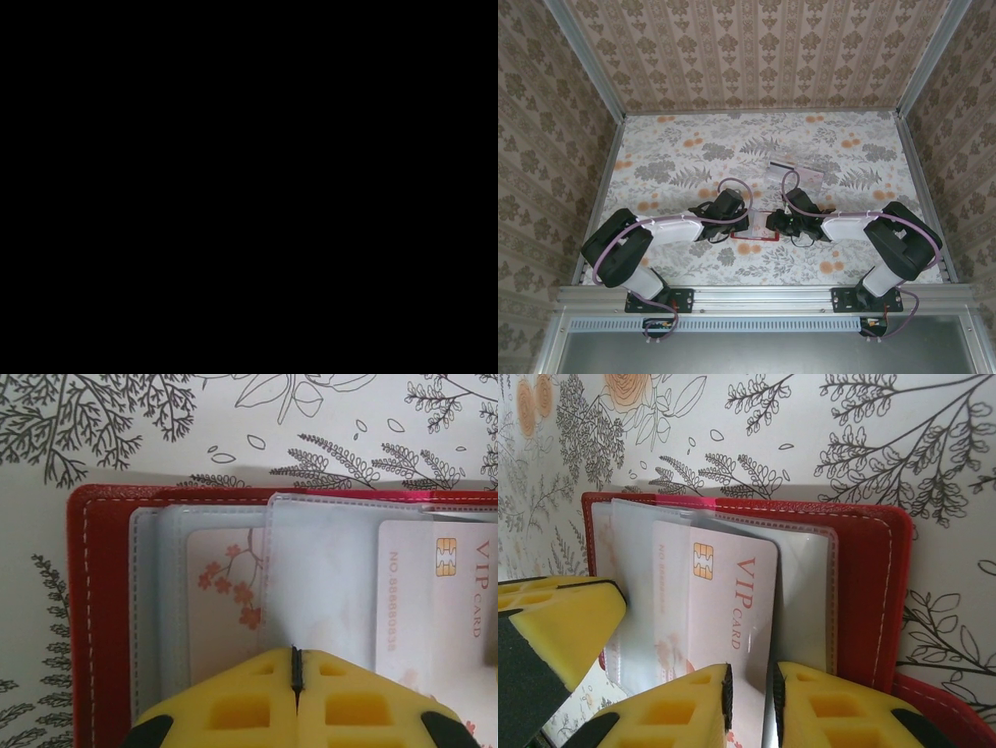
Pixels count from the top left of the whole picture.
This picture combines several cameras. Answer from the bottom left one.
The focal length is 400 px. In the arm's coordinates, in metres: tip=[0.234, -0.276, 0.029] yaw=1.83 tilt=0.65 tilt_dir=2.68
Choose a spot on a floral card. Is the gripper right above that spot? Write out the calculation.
Floral card: at (226, 596)
Going straight down, the gripper lands at: (270, 652)
Offset right in the image ≈ -0.016 m
Offset up in the image ≈ 0.018 m
Image right, in the arm's axes = (cos(yaw), sin(yaw)) = (cos(1.83), sin(1.83)) = (-0.256, 0.967)
Image up, in the arm's axes = (-sin(yaw), cos(yaw)) = (-0.967, -0.256)
Move = offset right * image right + offset up * image up = -0.016 * (-0.256, 0.967) + 0.018 * (-0.967, -0.256) = (-0.013, -0.020) m
Target = tip + move = (0.234, -0.276) + (-0.013, -0.020) = (0.221, -0.296) m
Distance to move = sqrt((-0.013)^2 + (-0.020)^2) = 0.024 m
Lined up (within 0.02 m)? 0.024 >= 0.02, so no
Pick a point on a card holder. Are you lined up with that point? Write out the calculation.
Card holder: at (103, 627)
Going straight down, the gripper lands at: (270, 652)
Offset right in the image ≈ -0.041 m
Offset up in the image ≈ 0.012 m
Image right, in the arm's axes = (cos(yaw), sin(yaw)) = (cos(1.83), sin(1.83)) = (-0.256, 0.967)
Image up, in the arm's axes = (-sin(yaw), cos(yaw)) = (-0.967, -0.256)
Move = offset right * image right + offset up * image up = -0.041 * (-0.256, 0.967) + 0.012 * (-0.967, -0.256) = (-0.001, -0.043) m
Target = tip + move = (0.234, -0.276) + (-0.001, -0.043) = (0.233, -0.319) m
Distance to move = sqrt((-0.001)^2 + (-0.043)^2) = 0.043 m
Lined up (within 0.02 m)? 0.043 >= 0.02, so no
